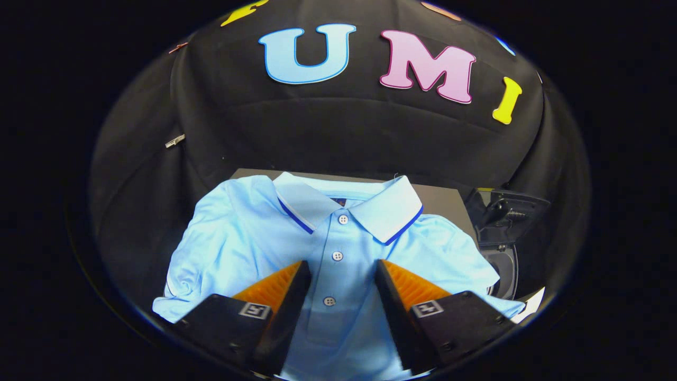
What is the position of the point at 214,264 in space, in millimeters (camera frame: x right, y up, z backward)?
(-125, -75, -123)

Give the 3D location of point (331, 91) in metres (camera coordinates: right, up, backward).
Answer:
(-0.035, 0.412, -0.480)

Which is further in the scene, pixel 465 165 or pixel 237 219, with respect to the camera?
pixel 465 165

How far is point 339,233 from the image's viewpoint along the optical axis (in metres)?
0.151

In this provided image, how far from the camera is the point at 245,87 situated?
43.9cm

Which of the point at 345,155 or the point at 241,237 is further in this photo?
the point at 345,155

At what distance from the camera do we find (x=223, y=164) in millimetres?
757

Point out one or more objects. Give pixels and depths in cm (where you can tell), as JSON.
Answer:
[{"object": "light blue polo shirt", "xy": [248, 238], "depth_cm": 15.1}, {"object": "dark washing machine", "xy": [505, 233]}, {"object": "grey table", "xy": [447, 201], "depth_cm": 22.4}]

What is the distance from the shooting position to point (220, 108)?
49.7cm

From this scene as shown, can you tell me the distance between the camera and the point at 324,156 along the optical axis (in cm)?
70.5

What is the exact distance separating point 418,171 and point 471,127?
0.349 metres

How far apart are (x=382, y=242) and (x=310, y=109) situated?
0.584 metres

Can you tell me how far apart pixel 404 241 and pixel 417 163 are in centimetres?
64.2

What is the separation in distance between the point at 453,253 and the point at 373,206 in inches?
3.92

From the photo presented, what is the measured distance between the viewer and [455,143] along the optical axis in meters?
0.585

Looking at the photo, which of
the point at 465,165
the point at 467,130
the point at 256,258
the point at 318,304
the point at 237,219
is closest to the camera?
the point at 318,304

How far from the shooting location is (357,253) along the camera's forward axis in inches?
5.50

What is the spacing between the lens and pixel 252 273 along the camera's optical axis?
0.418 ft
